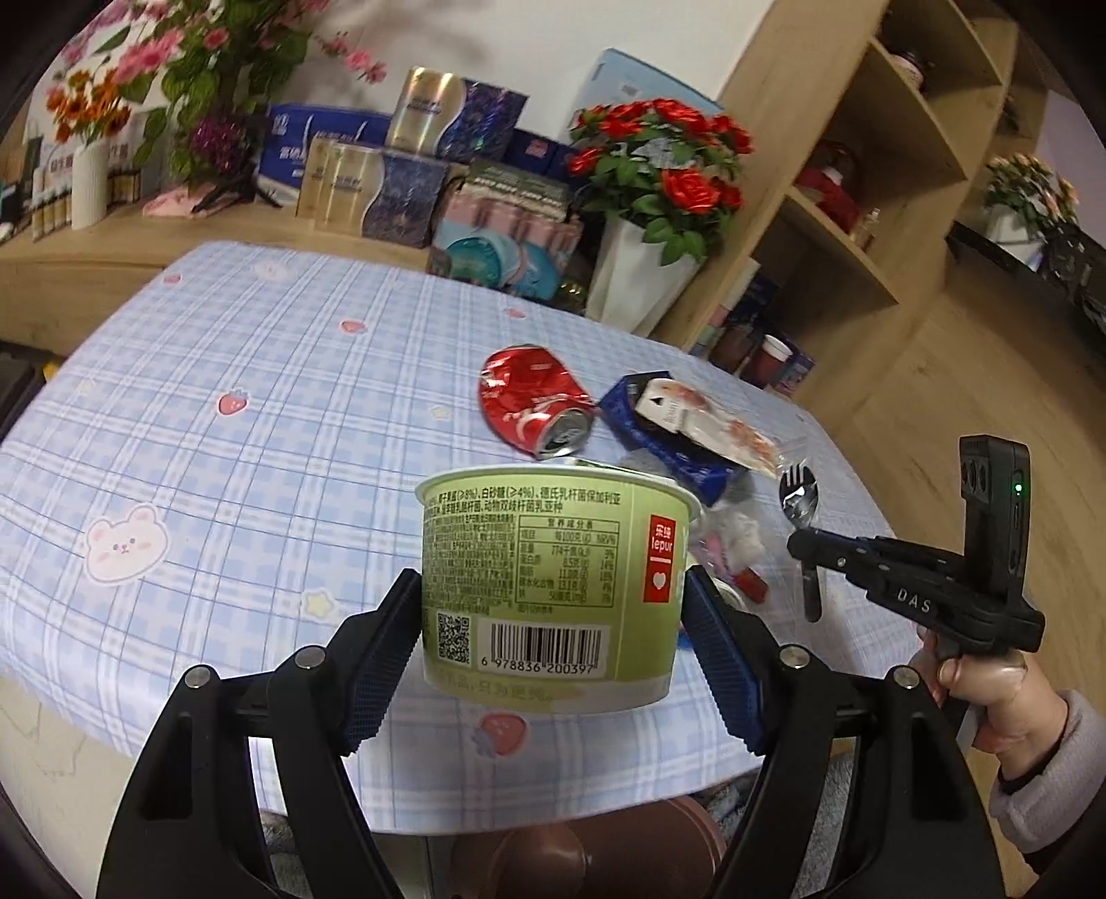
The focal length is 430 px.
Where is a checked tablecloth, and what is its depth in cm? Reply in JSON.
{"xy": [242, 414], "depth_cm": 25.4}
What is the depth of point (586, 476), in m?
0.087
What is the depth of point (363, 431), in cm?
29.6
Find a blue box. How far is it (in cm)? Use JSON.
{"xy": [663, 442], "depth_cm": 37.0}
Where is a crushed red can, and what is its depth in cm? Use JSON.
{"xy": [536, 409], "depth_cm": 31.9}
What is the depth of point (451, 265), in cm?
55.3
